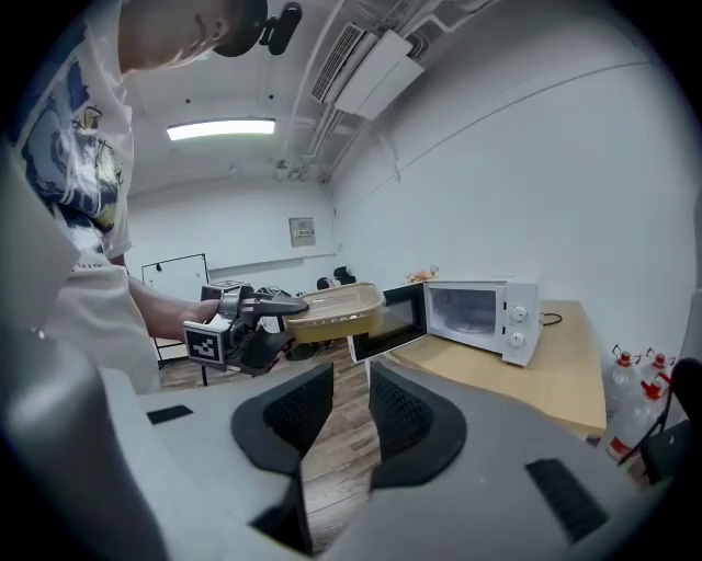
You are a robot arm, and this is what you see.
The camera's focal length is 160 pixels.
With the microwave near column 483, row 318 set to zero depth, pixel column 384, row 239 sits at 1.38 m.
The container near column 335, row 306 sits 0.24 m from the camera.
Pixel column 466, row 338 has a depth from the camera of 0.51 m.
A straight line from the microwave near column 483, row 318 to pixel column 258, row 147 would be 2.98 m long.
